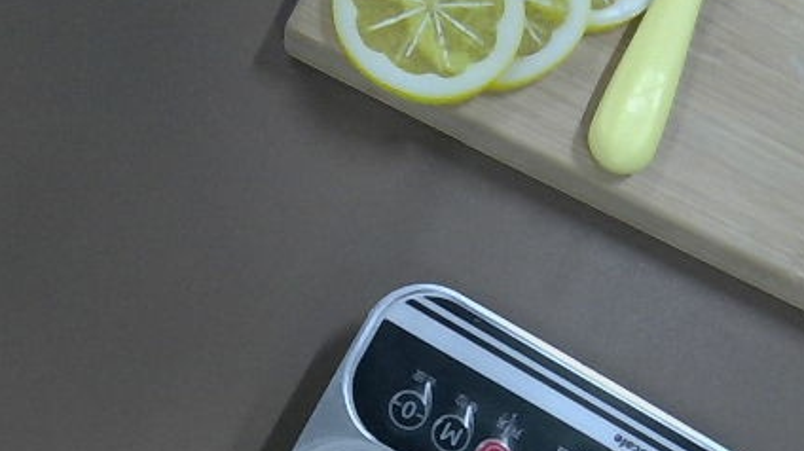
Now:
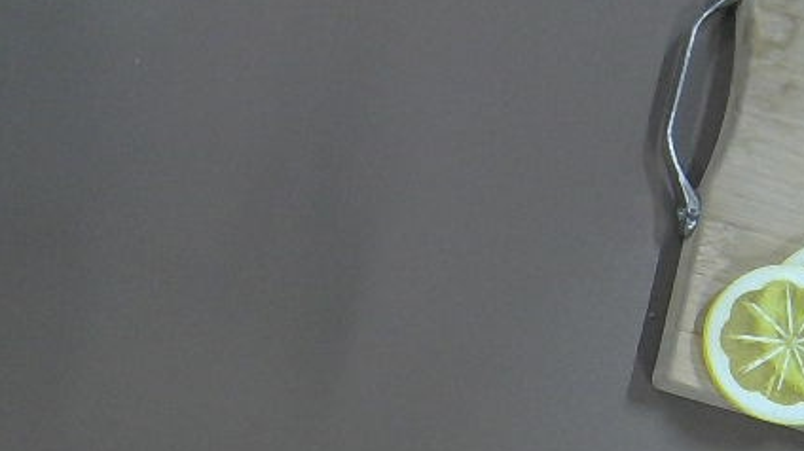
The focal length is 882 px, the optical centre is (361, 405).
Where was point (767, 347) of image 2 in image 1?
[404, 6]
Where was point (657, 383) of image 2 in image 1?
[286, 45]
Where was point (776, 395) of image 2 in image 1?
[404, 61]
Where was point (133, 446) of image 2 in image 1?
out of view
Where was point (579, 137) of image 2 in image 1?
out of view
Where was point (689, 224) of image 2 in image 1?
out of view
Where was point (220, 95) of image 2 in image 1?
out of view
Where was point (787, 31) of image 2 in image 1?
out of view
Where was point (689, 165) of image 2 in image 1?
out of view
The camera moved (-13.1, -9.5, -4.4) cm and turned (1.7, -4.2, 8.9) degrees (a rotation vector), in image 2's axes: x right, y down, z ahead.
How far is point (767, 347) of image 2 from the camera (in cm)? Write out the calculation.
Same point in image 1: (404, 6)
Lens distortion: small
With the camera's turn undone = (404, 6) rotated by (-1.7, 4.2, -8.9) degrees = (408, 29)
Parallax in x = 408 - 767 = -359 px
Pixels from centre = 408 - 361 = 47 px
Depth = (focal length * move right - pixels from centre * move ahead) / parallax = (882 * (-13.1) - 47 * (-4.4)) / (-359) = (-11554.2 - (-206.8)) / (-359) = -11347.4 / (-359) = 31.6 cm
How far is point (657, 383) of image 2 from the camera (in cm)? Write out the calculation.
Same point in image 1: (286, 45)
Lens distortion: small
With the camera's turn undone = (286, 45) rotated by (-1.7, 4.2, -8.9) degrees = (299, 88)
Parallax in x = 299 - 657 = -358 px
Pixels from centre = 299 - 361 = -62 px
Depth = (focal length * move right - pixels from centre * move ahead) / parallax = (882 * (-13.1) - (-62) * (-4.4)) / (-358) = (-11554.2 - 272.8) / (-358) = -11827 / (-358) = 33.0 cm
